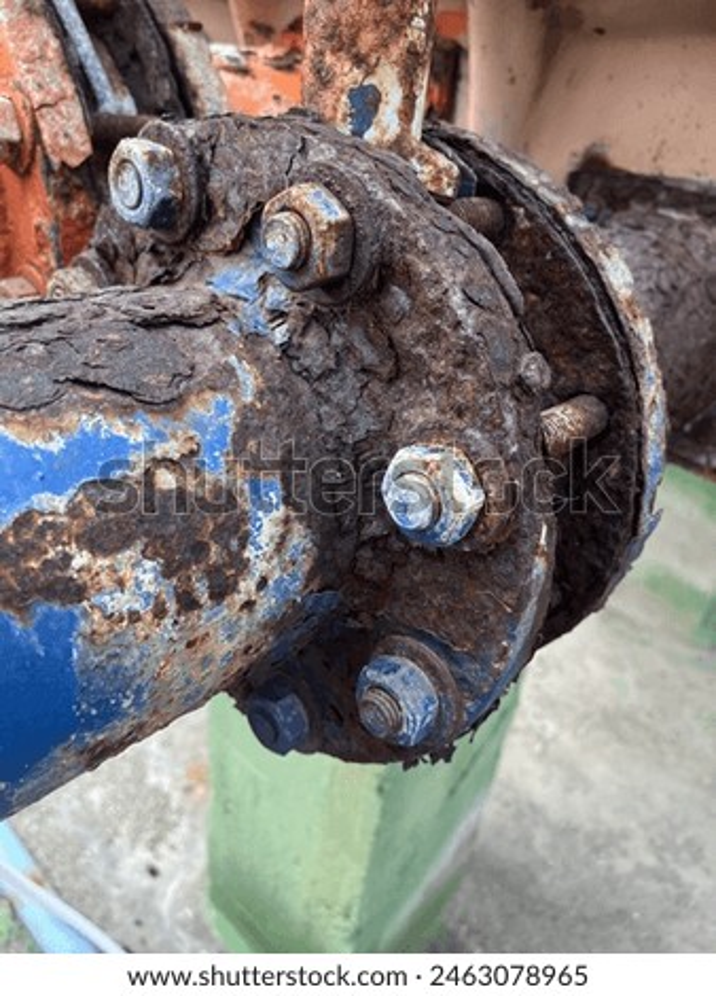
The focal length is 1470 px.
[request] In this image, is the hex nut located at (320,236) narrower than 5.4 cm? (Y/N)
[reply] Y
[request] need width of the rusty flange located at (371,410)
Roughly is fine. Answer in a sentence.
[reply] The rusty flange located at (371,410) is approximately 20 cm in width.
